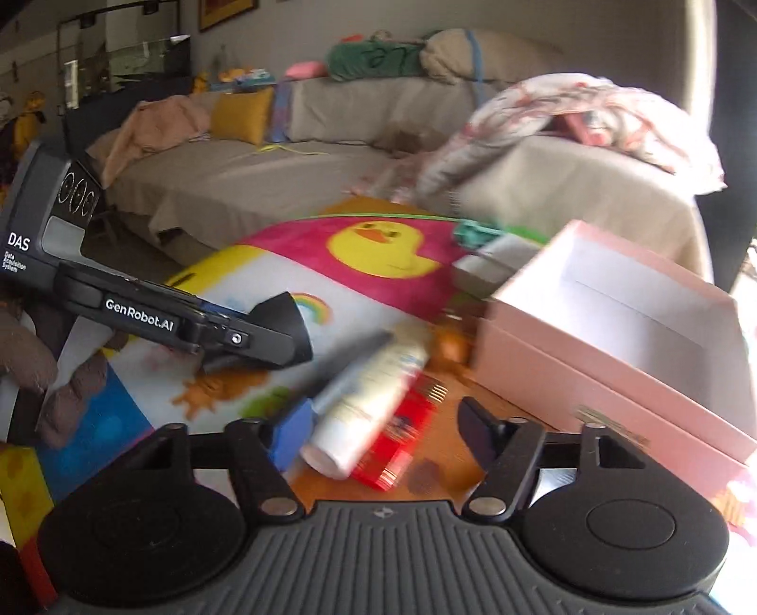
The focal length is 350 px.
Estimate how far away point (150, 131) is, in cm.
139.9
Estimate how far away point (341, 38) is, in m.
1.157
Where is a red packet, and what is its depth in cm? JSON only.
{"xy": [387, 460], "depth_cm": 17.1}
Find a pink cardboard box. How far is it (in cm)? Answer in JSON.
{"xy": [605, 331], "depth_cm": 26.9}
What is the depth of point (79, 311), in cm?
10.2
